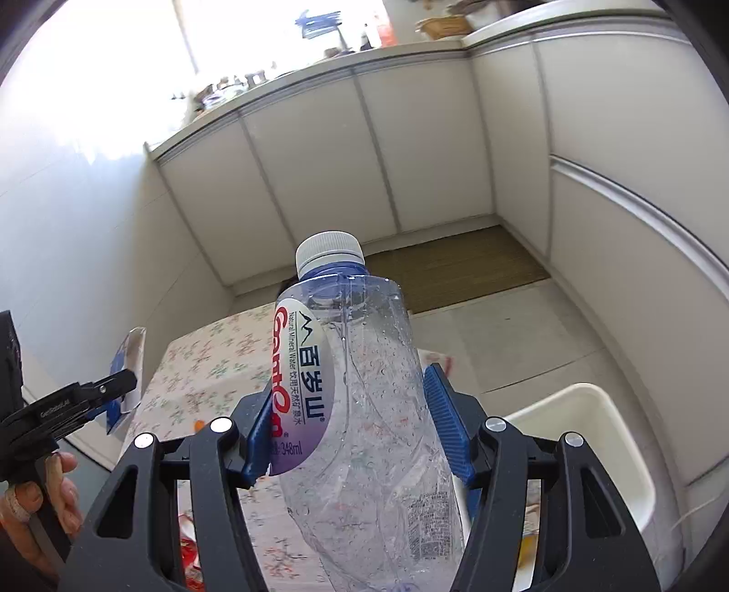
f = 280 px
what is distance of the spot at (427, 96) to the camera 72.7 cm
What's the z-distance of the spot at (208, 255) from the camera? 106.9 cm
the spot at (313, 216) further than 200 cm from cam Nope
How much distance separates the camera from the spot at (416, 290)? 90.5 cm
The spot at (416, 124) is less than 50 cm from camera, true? Nope
